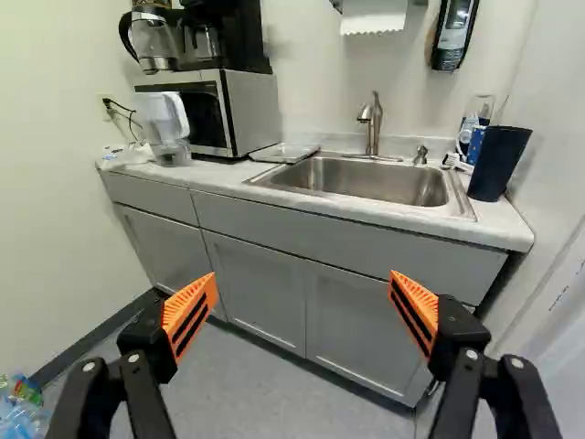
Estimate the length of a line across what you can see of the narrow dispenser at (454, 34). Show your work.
Actual size ≈ 10.4 cm
Edge pixels: (436, 31), (470, 37)
Apparent size = √((470 − 436)² + (37 − 31)²) = 35 px
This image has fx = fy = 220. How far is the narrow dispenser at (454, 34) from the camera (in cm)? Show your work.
Depth = focal length × actual size ÷ apparent size = 220 × 10.4 ÷ 35 = 65.4 cm
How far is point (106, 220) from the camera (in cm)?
100.3
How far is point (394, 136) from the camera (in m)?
0.91
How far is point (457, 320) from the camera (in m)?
0.12
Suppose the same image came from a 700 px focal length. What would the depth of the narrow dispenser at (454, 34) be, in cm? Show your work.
Depth = focal length × actual size ÷ apparent size = 700 × 10.4 ÷ 35 = 208.0 cm
